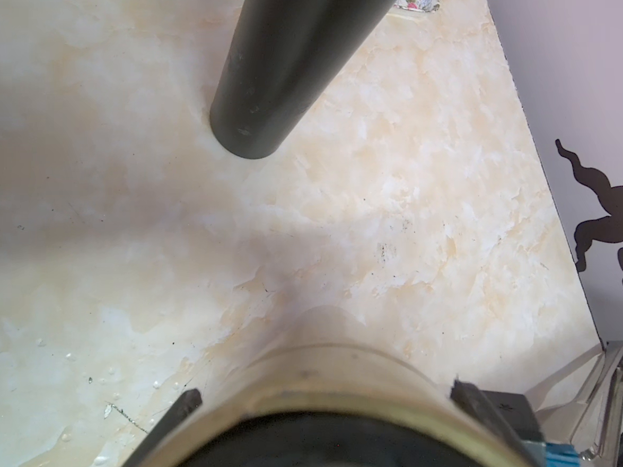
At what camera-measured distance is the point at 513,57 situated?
556 mm

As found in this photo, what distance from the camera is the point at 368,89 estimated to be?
1.219 feet

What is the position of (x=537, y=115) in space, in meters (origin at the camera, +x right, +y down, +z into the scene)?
(0.359, -0.175, 0.543)

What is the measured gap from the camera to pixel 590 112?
0.480 metres

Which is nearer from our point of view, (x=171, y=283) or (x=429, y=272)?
(x=171, y=283)

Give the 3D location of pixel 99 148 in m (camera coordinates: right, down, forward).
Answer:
(-0.151, -0.058, 0.255)

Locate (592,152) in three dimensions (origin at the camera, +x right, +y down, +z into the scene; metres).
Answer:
(0.401, -0.109, 0.489)

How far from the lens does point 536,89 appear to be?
536 mm

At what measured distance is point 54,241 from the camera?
0.236 meters

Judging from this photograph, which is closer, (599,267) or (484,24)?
(484,24)

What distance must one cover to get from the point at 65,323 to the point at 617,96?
2.101 ft

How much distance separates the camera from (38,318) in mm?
227

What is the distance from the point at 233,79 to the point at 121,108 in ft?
0.330

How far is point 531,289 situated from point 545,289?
0.088ft

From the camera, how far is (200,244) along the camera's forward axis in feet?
0.900

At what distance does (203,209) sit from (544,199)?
17.29 inches

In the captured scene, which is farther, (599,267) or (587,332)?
(599,267)

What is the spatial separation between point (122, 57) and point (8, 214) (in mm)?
131

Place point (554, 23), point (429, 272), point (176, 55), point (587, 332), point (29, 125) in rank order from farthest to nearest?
point (554, 23), point (587, 332), point (429, 272), point (176, 55), point (29, 125)

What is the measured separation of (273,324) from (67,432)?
141 millimetres

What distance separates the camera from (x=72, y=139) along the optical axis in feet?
0.815

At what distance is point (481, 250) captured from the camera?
401 millimetres

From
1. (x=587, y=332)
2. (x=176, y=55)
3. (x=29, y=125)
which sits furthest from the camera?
(x=587, y=332)
